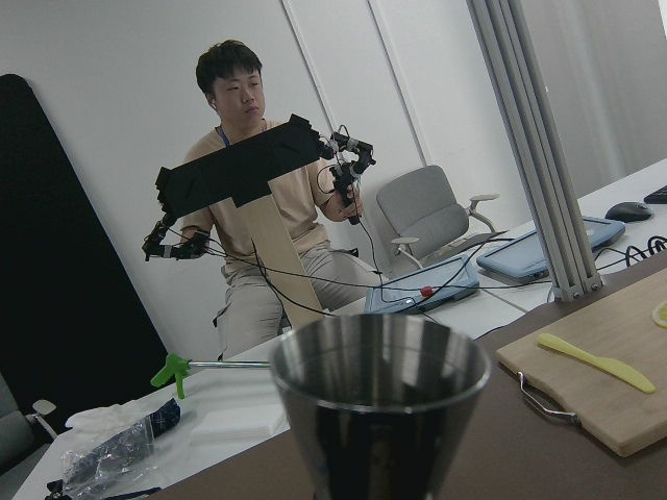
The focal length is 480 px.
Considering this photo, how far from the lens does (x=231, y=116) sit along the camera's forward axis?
1.513 m

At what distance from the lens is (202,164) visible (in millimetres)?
1209

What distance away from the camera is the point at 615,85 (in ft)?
8.062

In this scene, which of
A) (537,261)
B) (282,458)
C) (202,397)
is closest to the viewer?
(282,458)

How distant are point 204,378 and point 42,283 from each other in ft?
4.624

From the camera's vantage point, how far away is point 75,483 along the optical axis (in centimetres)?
90.6

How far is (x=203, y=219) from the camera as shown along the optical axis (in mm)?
1732

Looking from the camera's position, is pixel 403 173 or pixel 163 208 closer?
pixel 163 208

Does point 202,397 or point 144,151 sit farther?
point 144,151

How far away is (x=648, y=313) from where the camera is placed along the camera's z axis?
2.014 ft

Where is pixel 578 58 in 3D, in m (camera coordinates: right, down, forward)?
(1.299, -1.030, 2.565)

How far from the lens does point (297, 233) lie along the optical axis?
176.3cm

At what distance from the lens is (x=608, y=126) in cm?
259.1

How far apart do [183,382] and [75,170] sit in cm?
148.9

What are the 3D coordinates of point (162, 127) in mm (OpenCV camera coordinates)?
(-851, -619, 2398)

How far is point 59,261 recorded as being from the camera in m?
2.291

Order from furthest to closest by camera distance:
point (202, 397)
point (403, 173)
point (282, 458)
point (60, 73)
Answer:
point (403, 173) → point (60, 73) → point (202, 397) → point (282, 458)

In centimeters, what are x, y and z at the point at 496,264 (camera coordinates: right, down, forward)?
(40.3, 2.8, 120.2)

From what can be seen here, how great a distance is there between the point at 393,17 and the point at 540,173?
218.5 centimetres

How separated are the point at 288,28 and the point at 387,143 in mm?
777

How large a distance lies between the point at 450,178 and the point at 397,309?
1779 mm

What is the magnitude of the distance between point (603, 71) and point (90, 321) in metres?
2.865

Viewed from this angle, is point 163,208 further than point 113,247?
No
